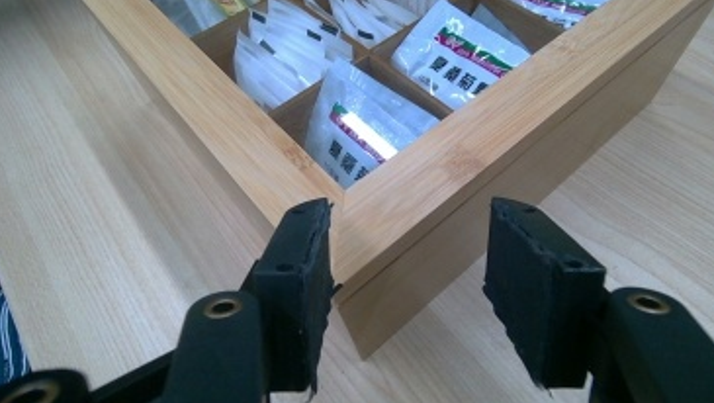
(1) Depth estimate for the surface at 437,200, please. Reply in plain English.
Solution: The surface at 437,200 lies at roughly 125 mm from the camera.
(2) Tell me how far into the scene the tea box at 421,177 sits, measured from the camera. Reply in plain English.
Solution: Looking through the camera, the tea box at 421,177 is about 130 mm away.
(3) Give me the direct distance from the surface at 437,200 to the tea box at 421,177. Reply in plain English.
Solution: Measured point to point, the surface at 437,200 and the tea box at 421,177 are 10 mm apart.
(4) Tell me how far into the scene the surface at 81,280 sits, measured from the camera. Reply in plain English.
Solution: In this image, the depth of the surface at 81,280 is roughly 226 mm.
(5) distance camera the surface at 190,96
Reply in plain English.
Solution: The range from the camera to the surface at 190,96 is 155 mm.
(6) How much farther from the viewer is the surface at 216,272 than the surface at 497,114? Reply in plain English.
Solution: The front-to-back separation from the surface at 497,114 back to the surface at 216,272 is 78 mm.
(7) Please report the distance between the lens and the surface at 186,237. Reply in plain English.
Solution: Seen from the camera, the surface at 186,237 lies at a depth of 233 mm.
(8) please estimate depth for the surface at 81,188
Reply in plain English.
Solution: From the viewpoint of this photo, the surface at 81,188 is 259 mm away.
